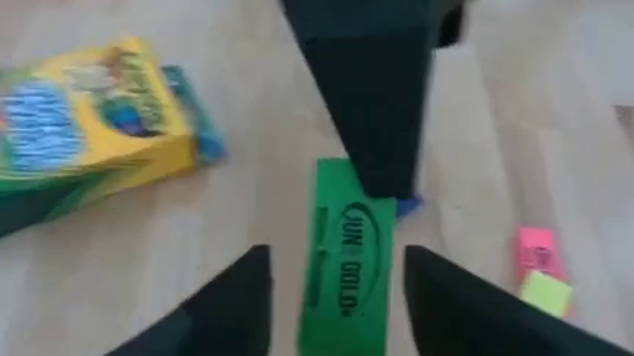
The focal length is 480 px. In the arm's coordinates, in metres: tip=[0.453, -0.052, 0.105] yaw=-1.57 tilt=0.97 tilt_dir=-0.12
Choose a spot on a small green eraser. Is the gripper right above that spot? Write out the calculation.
Small green eraser: at (344, 314)
Spot straight below the gripper: (341, 268)
Offset right in the picture ≈ -0.001 m
Offset up in the picture ≈ -0.013 m
Picture right, in the arm's axes = (cos(yaw), sin(yaw)) = (cos(-1.57), sin(-1.57)) = (0.001, -1.000)
Picture up, in the arm's axes = (-sin(yaw), cos(yaw)) = (1.000, 0.001)
Move = offset right × picture right + offset up × picture up = -0.001 × (0.001, -1.000) + (-0.013) × (1.000, 0.001) = (-0.013, 0.001) m
Target = tip + move = (0.453, -0.052) + (-0.013, 0.001) = (0.440, -0.051) m
Distance to move = √((-0.013)² + 0.001²) = 0.013 m
Lined up (within 0.02 m)? 0.013 < 0.02, so yes
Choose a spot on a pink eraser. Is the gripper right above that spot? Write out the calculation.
Pink eraser: at (536, 246)
Spot straight below the gripper: (341, 268)
Offset right in the picture ≈ 0.128 m
Offset up in the picture ≈ 0.066 m
Picture right, in the arm's axes = (cos(yaw), sin(yaw)) = (cos(-1.57), sin(-1.57)) = (0.001, -1.000)
Picture up, in the arm's axes = (-sin(yaw), cos(yaw)) = (1.000, 0.001)
Move = offset right × picture right + offset up × picture up = 0.128 × (0.001, -1.000) + 0.066 × (1.000, 0.001) = (0.066, -0.128) m
Target = tip + move = (0.453, -0.052) + (0.066, -0.128) = (0.519, -0.180) m
Distance to move = √(0.066² + (-0.128)²) = 0.144 m
Lined up (within 0.02 m)? 0.144 ≥ 0.02, so no
